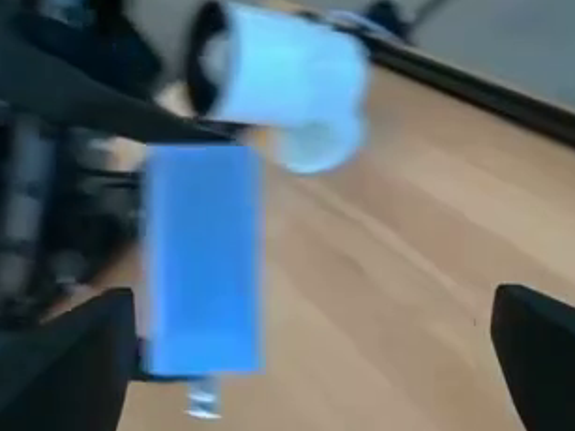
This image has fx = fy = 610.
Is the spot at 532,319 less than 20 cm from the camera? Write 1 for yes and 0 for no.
1
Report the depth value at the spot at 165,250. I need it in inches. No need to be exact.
Somewhere near 6 in.
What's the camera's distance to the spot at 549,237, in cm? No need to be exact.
Maybe 47 cm.
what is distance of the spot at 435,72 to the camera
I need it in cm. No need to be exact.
It's about 62 cm away.
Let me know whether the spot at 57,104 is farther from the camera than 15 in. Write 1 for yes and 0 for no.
0
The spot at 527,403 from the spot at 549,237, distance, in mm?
The distance is about 408 mm.
